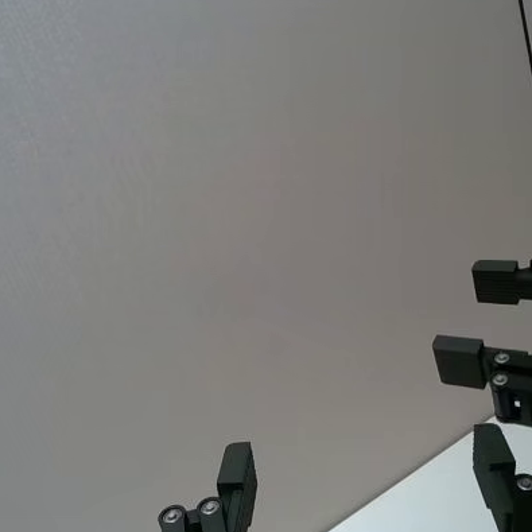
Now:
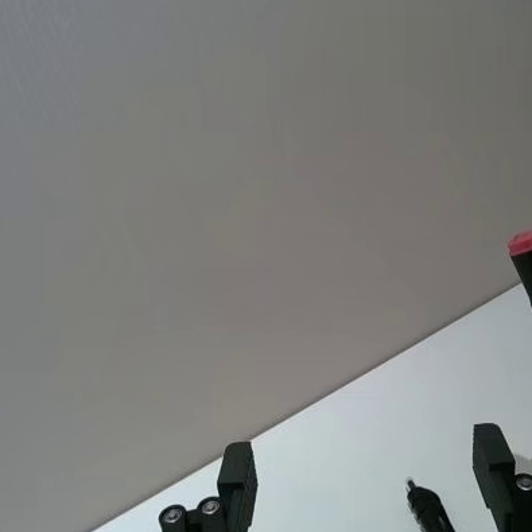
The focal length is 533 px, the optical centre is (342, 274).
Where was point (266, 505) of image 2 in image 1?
out of view
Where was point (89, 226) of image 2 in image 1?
[125, 362]
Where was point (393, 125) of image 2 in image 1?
[408, 236]
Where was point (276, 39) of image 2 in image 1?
[290, 174]
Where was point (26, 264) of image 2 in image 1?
[68, 403]
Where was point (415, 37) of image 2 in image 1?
[421, 154]
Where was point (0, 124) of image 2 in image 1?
[45, 280]
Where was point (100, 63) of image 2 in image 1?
[131, 216]
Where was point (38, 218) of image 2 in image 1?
[78, 360]
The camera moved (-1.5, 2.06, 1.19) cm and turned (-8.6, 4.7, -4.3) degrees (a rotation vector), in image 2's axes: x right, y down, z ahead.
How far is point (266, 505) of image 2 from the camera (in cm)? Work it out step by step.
In image 1: out of view, so can't triangulate
Depth ≈ 32.5 cm
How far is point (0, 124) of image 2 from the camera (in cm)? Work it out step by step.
In image 1: (45, 280)
Lens distortion: small
Corrected for the turn = (45, 280) rotated by (8.6, -4.7, 4.3) degrees = (-16, 172)
Disparity in y = 172 - 124 = 48 px
Pixels from centre = 172 - 274 = -102 px
Depth = (focal length * move down - pixels from centre * move ahead) / disparity = (533 * 2.06 - (-102) * 1.19) / 48 = (1097.98 - (-121.38)) / 48 = 1219.36 / 48 = 25.4 cm
